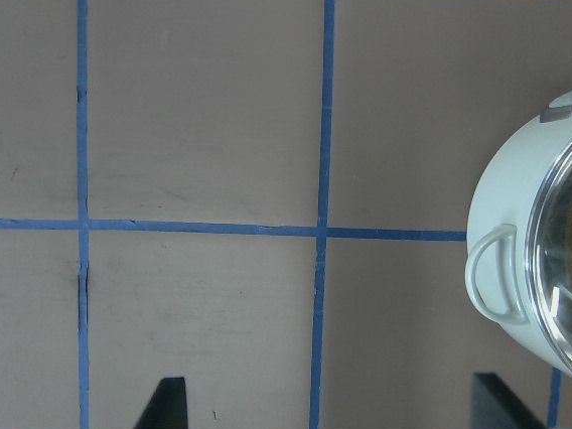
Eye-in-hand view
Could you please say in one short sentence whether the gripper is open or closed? The gripper is open.
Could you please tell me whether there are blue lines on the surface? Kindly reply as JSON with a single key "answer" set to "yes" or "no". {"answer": "yes"}
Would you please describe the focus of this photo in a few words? Mostly sharp, with blurry gripper tips.
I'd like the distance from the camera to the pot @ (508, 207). 35.3 cm
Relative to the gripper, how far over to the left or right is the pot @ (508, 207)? 15.4 cm right
